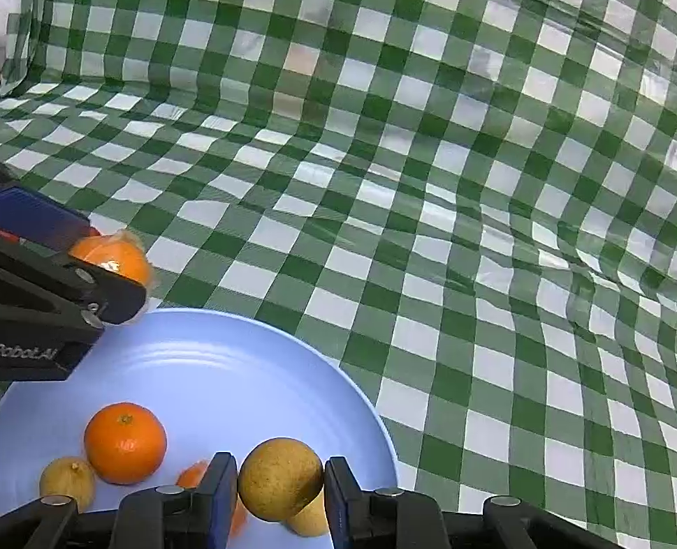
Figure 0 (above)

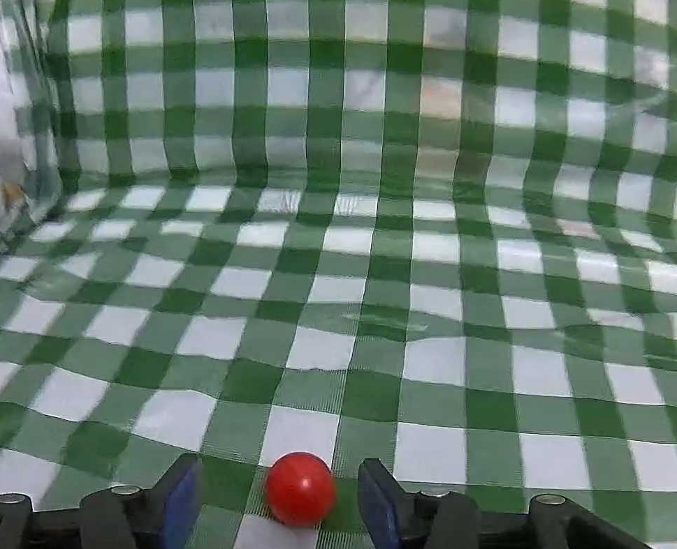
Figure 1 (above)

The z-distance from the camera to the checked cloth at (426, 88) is 40.2 centimeters.
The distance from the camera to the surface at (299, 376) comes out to 26.3 centimeters.
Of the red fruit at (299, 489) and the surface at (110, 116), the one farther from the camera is the surface at (110, 116).
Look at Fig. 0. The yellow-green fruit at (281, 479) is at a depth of 12.9 centimeters.
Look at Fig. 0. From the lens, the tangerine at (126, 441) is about 20.6 centimeters away.
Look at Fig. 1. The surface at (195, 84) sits 41.2 centimeters from the camera.
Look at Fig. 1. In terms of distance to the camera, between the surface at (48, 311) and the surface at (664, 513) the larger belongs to the surface at (48, 311).
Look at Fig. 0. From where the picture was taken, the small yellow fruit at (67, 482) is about 19.0 centimeters away.
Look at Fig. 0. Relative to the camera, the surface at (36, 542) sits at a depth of 6.4 centimeters.
